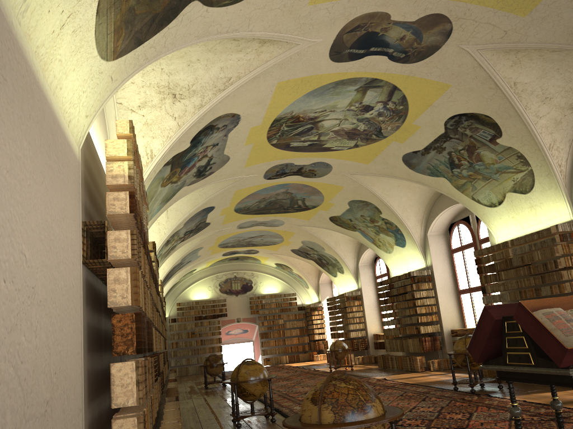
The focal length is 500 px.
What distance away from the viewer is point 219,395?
18.0 m

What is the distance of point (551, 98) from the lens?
11.6 meters

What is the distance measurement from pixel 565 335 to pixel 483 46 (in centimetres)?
697

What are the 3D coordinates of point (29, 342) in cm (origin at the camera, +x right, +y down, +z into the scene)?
(-172, 79, 333)

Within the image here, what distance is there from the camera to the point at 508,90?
11.4 meters

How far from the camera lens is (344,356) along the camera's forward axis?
22.9 metres

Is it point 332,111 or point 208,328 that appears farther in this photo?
point 208,328

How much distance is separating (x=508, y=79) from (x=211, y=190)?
9.80m

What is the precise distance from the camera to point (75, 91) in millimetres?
5029

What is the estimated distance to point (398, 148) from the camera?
15.2 m

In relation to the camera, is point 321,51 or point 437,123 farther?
point 437,123

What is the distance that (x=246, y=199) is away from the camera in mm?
19957

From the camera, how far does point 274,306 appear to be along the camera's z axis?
3519 centimetres

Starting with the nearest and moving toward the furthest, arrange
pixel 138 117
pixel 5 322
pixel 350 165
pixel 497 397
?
pixel 5 322
pixel 138 117
pixel 497 397
pixel 350 165

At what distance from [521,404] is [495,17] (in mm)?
7641

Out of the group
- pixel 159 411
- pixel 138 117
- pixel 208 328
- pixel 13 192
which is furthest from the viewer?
pixel 208 328

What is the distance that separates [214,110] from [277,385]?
12.6m

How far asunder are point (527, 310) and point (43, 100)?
5.42 m

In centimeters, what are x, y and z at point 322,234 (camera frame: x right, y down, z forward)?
(190, 55, 2616)

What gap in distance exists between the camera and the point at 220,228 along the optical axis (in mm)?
23822

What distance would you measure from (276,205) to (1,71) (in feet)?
62.1

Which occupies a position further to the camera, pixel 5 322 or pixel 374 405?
pixel 374 405

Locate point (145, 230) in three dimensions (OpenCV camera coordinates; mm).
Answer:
(-2465, 105, 8655)
